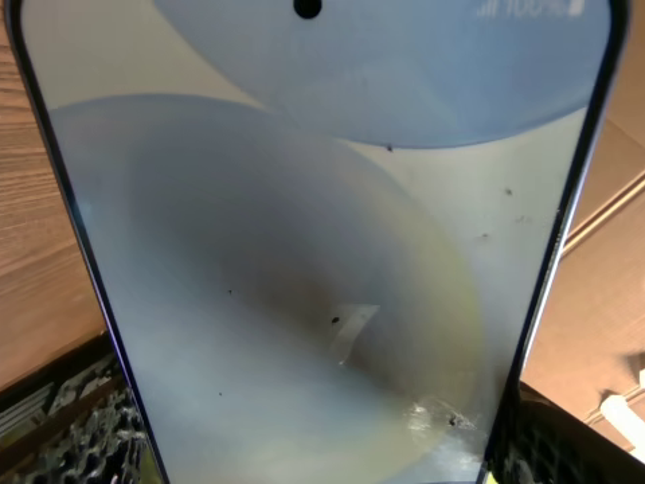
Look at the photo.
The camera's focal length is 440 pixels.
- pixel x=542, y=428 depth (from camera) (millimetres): 74
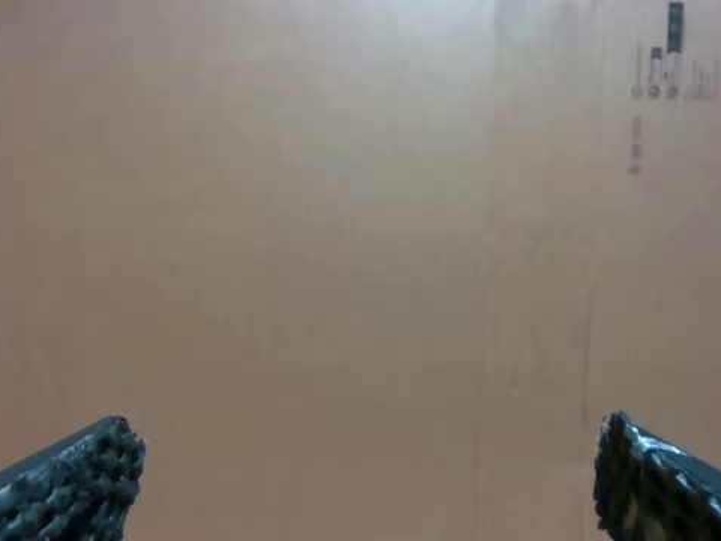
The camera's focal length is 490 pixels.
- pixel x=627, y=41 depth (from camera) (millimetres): 633
